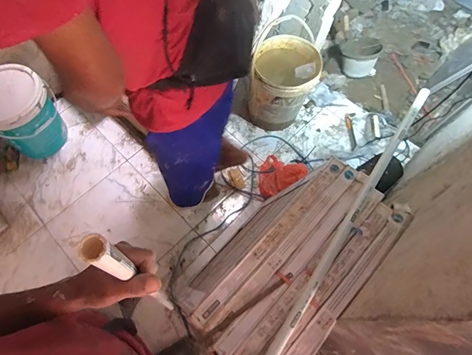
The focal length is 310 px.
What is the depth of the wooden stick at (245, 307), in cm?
77.5
